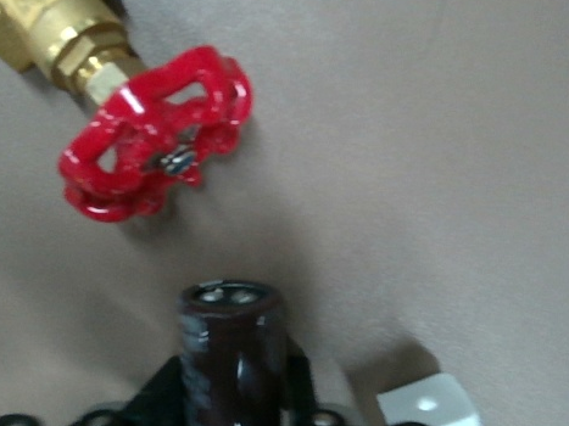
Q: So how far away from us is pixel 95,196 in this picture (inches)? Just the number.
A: 4.1
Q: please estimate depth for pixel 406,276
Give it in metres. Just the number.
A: 0.153
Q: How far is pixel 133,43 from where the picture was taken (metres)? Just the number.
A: 0.134
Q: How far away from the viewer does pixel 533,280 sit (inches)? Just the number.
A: 6.2
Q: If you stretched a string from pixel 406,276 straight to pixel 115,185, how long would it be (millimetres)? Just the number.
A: 96
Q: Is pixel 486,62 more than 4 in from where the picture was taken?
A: yep
